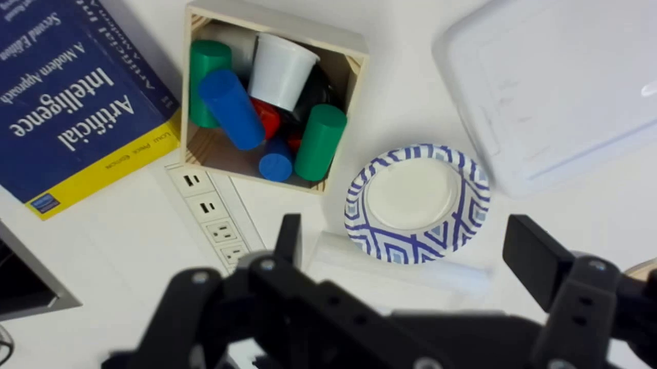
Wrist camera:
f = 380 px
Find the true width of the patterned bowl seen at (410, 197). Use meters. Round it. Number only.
0.15
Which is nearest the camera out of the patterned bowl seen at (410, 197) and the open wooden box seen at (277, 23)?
open wooden box
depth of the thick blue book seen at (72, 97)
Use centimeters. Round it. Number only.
31
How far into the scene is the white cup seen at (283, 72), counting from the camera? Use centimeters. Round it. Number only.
27
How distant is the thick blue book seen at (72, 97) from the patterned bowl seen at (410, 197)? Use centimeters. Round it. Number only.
33
